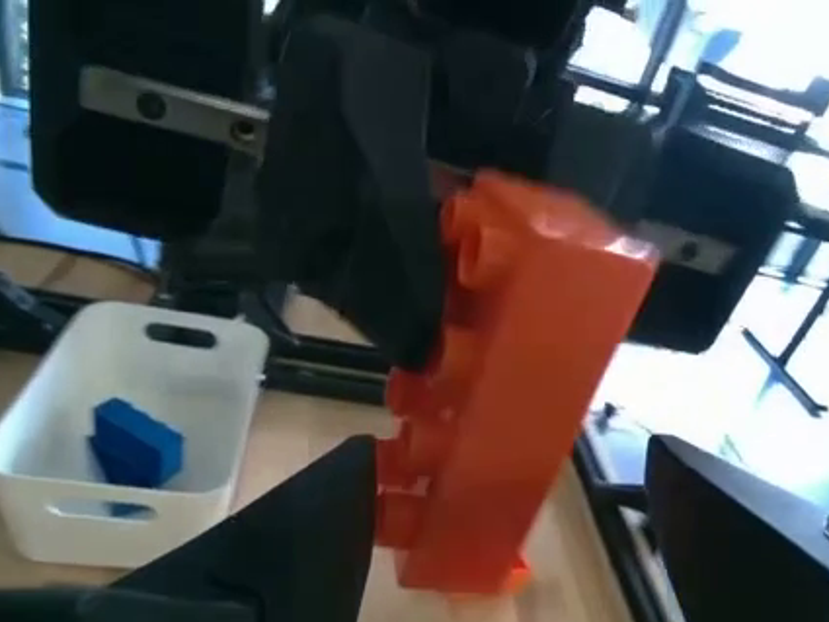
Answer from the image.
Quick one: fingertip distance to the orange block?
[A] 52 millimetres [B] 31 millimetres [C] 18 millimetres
[C] 18 millimetres
